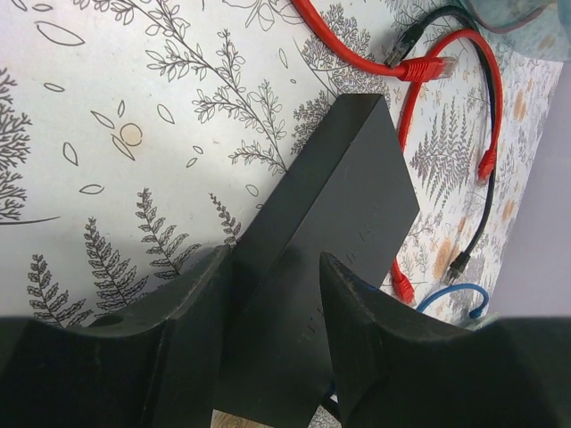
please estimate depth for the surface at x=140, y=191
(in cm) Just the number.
12.0
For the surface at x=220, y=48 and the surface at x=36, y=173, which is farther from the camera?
surface at x=220, y=48
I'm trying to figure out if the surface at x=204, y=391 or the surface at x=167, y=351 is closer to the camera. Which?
surface at x=167, y=351
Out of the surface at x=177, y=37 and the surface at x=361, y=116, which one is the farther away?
surface at x=361, y=116
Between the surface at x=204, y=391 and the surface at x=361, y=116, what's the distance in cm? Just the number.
13.5
